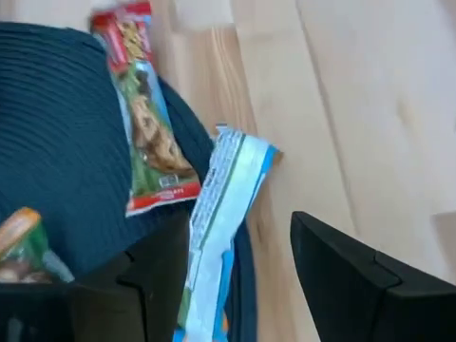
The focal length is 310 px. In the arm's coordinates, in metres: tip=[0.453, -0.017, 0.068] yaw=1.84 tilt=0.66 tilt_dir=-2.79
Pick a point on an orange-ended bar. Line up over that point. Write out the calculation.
Orange-ended bar: at (10, 241)
Spot straight below the gripper: (240, 244)
Offset right in the picture ≈ -0.120 m
Offset up in the picture ≈ 0.000 m
Picture right, in the arm's axes = (cos(yaw), sin(yaw)) = (cos(1.84), sin(1.84)) = (-0.266, 0.964)
Picture up, in the arm's axes = (-sin(yaw), cos(yaw)) = (-0.964, -0.266)
Move = offset right × picture right + offset up × picture up = -0.120 × (-0.266, 0.964) + 0.000 × (-0.964, -0.266) = (0.032, -0.116) m
Goal = tip + move = (0.453, -0.017) + (0.032, -0.116) = (0.485, -0.133) m
Length of the move = √(0.032² + (-0.116)²) = 0.120 m
Lined up to begin with (within 0.02 m)? 0.120 ≥ 0.02, so no
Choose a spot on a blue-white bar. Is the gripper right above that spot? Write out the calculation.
Blue-white bar: at (226, 205)
Spot straight below the gripper: (240, 244)
Offset right in the picture ≈ -0.007 m
Offset up in the picture ≈ 0.016 m
Picture right, in the arm's axes = (cos(yaw), sin(yaw)) = (cos(1.84), sin(1.84)) = (-0.266, 0.964)
Picture up, in the arm's axes = (-sin(yaw), cos(yaw)) = (-0.964, -0.266)
Move = offset right × picture right + offset up × picture up = -0.007 × (-0.266, 0.964) + 0.016 × (-0.964, -0.266) = (-0.014, -0.011) m
Goal = tip + move = (0.453, -0.017) + (-0.014, -0.011) = (0.439, -0.028) m
Length of the move = √((-0.014)² + (-0.011)²) = 0.018 m
Lined up (within 0.02 m)? 0.018 < 0.02, so yes
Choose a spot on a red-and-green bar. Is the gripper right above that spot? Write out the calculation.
Red-and-green bar: at (145, 123)
Spot straight below the gripper: (240, 244)
Offset right in the picture ≈ -0.051 m
Offset up in the picture ≈ 0.063 m
Picture right, in the arm's axes = (cos(yaw), sin(yaw)) = (cos(1.84), sin(1.84)) = (-0.266, 0.964)
Picture up, in the arm's axes = (-sin(yaw), cos(yaw)) = (-0.964, -0.266)
Move = offset right × picture right + offset up × picture up = -0.051 × (-0.266, 0.964) + 0.063 × (-0.964, -0.266) = (-0.047, -0.066) m
Goal = tip + move = (0.453, -0.017) + (-0.047, -0.066) = (0.406, -0.083) m
Length of the move = √((-0.047)² + (-0.066)²) = 0.081 m
Lined up (within 0.02 m)? 0.081 ≥ 0.02, so no
